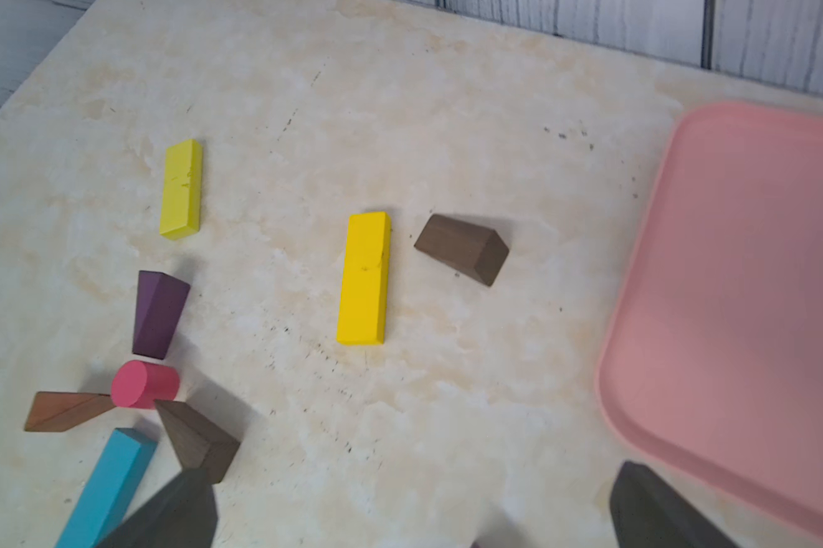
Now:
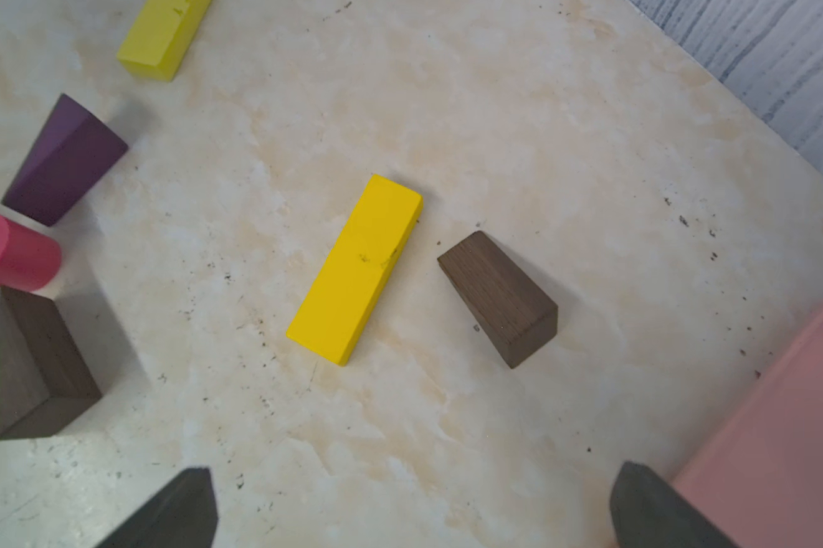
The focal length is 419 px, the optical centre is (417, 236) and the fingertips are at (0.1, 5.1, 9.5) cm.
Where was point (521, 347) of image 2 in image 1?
[488, 269]
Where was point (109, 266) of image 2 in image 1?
[210, 364]
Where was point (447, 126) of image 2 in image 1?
[385, 161]
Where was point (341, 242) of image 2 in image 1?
[346, 268]
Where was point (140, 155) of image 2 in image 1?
[199, 286]
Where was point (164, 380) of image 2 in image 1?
[274, 413]
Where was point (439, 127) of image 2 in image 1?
[381, 165]
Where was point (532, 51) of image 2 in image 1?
[420, 84]
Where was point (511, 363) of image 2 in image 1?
[488, 284]
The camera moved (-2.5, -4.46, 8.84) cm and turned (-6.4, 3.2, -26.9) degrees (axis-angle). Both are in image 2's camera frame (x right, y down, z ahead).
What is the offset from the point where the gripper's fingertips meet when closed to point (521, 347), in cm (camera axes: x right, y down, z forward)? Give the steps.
Same point in image 1: (488, 269)
Lens distortion: small
Corrected for the turn = (488, 269) rotated by (6.4, -3.2, 26.9) degrees = (453, 247)
Disparity in y = 247 - 347 = -100 px
Pixels from centre = 247 - 236 = 11 px
Depth = (focal length * move down - pixels from centre * move ahead) / disparity = (419 * (-4.46) - 11 * 8.84) / (-100) = (-1868.74 - 97.24) / (-100) = -1965.98 / (-100) = 19.7 cm
Right of the camera ≈ 4.9 cm
Down from the camera ≈ 4.8 cm
Offset = (right, down, depth) - fingertips = (4.9, 4.8, 19.7) - (0.1, 5.1, 9.5) = (4.8, -0.3, 10.2) cm
Between the fingers? no
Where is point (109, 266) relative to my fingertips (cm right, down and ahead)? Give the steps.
Same point in image 1: (210, 364)
Lens distortion: small, but non-square pixels can throw off triangulation
Depth ≈ 22.9 cm
Right of the camera ≈ -16.9 cm
Down from the camera ≈ 1.5 cm
Offset = (right, down, depth) - fingertips = (-16.9, 1.5, 22.9) - (0.1, 5.1, 9.5) = (-17.0, -3.6, 13.4) cm
Between the fingers? no
